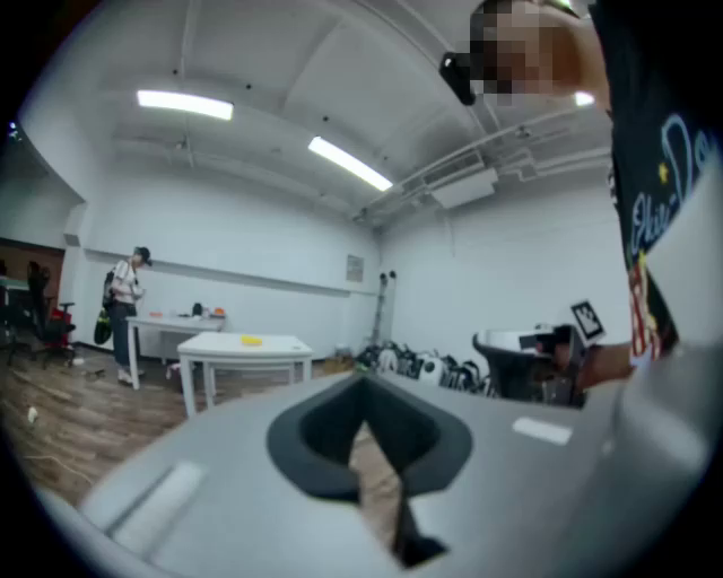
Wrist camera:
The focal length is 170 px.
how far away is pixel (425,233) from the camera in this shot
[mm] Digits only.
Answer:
3079
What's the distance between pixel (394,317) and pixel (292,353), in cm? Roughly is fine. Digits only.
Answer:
272
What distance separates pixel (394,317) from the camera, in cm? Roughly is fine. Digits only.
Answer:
346
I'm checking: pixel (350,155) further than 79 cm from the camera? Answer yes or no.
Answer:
yes
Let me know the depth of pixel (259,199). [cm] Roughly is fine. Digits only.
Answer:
243
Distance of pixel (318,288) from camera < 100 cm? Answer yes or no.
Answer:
no
